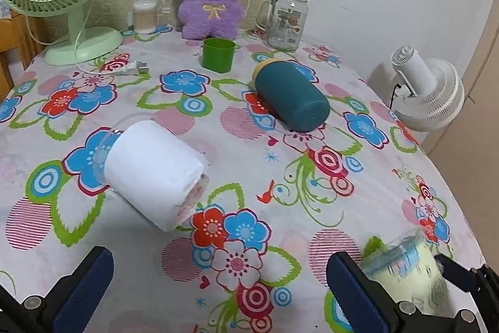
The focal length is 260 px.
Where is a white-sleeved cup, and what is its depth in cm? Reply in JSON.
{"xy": [153, 172], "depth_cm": 17.4}
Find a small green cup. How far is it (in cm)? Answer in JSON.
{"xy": [218, 53], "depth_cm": 36.5}
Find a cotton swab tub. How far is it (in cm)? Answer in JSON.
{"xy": [144, 16], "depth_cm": 46.2}
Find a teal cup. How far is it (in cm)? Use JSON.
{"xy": [291, 93], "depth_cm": 28.8}
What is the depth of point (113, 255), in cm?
18.8
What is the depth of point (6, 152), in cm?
24.2
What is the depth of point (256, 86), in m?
0.337
